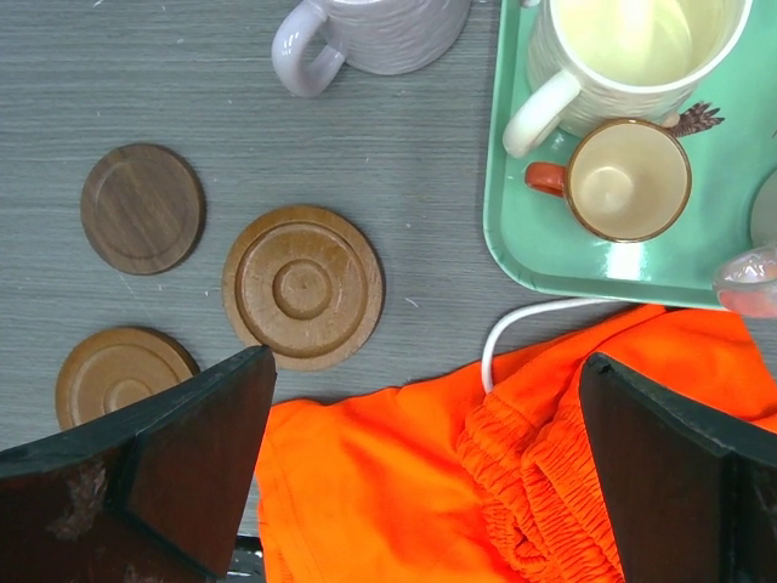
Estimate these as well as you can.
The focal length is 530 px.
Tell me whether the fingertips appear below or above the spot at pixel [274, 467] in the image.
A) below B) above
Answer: B
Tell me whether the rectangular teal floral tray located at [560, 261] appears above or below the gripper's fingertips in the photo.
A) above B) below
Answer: A
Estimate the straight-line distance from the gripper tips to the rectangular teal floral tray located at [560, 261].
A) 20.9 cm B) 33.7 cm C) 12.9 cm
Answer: A
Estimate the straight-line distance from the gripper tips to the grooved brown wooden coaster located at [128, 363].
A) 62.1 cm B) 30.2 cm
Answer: B
